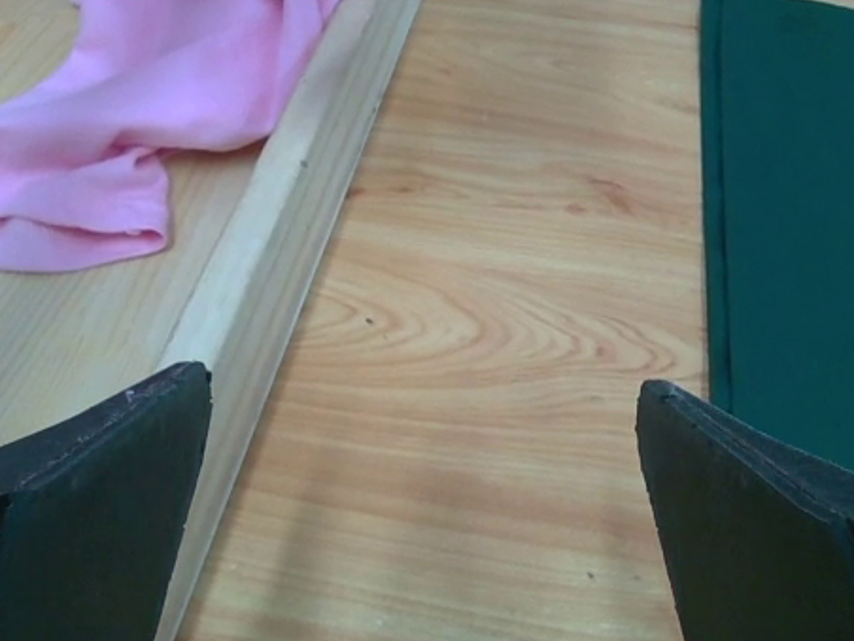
gripper to the pink cloth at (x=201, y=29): go left or go right?
Left.
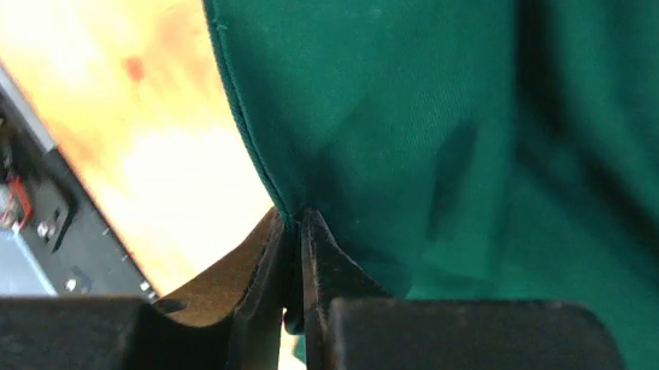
gripper to the green cloth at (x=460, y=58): go left or go right?
Right.
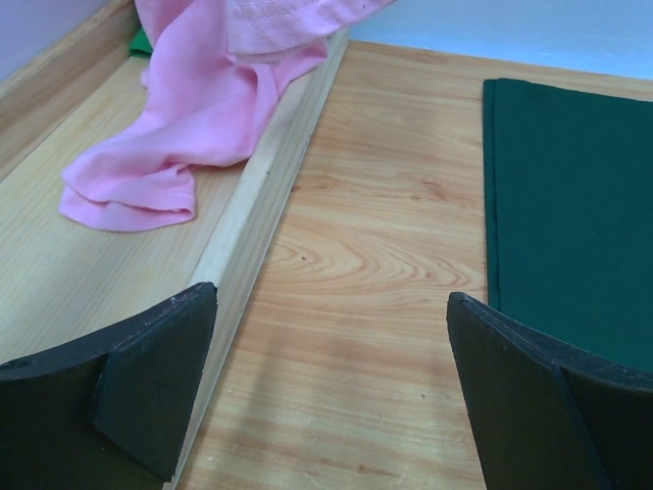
gripper to the pink cloth at (x=214, y=94): go left or go right?
Left.
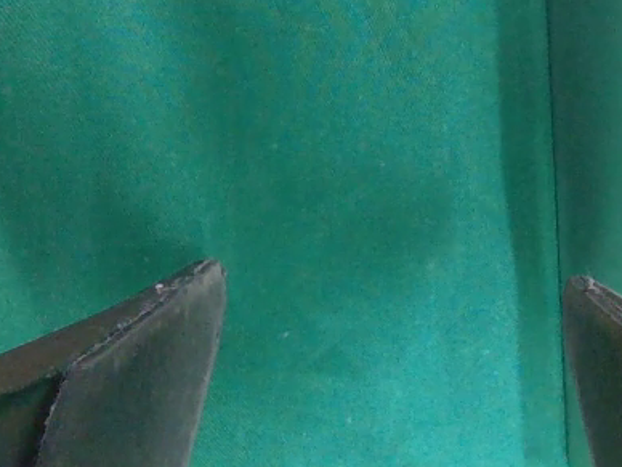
gripper to the cloth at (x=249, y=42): go left or go right?
Left.
